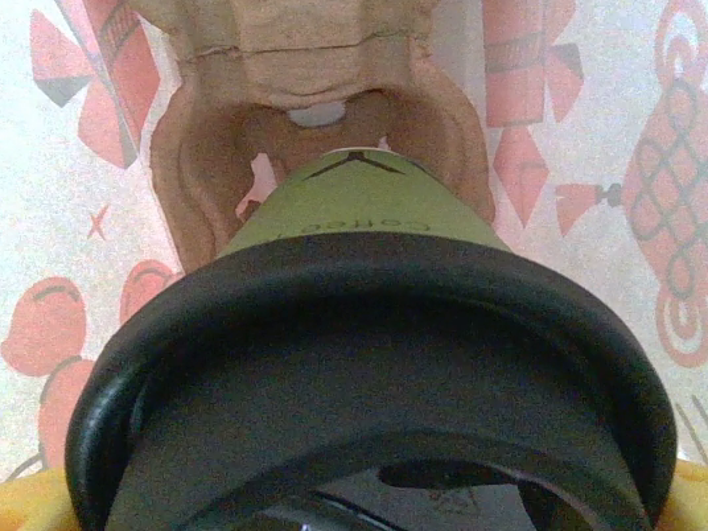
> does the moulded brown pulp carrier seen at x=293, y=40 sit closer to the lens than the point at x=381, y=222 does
nope
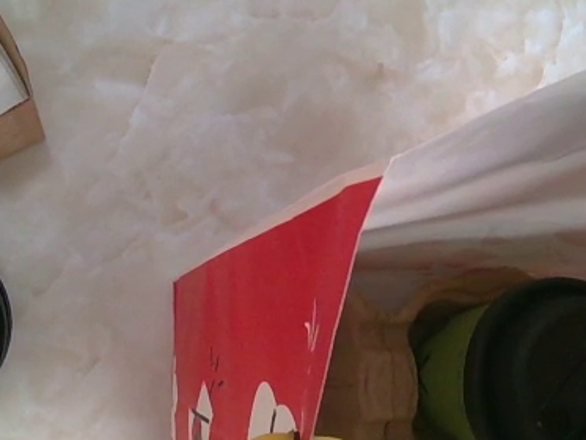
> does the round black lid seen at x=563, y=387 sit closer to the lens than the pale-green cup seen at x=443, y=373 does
yep
